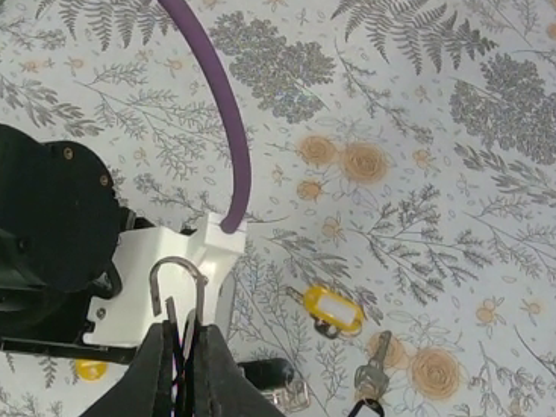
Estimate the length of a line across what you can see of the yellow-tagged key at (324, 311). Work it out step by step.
Physical size ≈ 5.9 cm
Edge pixels: (290, 294), (359, 329)
Size in the image = √((359 − 290)² + (329 − 294)²) = 77 px
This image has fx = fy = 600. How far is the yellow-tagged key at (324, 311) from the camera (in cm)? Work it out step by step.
Distance from the camera = focal length × physical size / size in the image = 600 × 5.9 / 77 = 46.0 cm
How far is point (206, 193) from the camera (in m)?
0.490
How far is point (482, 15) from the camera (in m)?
0.562
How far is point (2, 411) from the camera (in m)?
0.429
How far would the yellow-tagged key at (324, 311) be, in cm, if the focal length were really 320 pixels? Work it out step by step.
Distance from the camera = focal length × physical size / size in the image = 320 × 5.9 / 77 = 24.5 cm
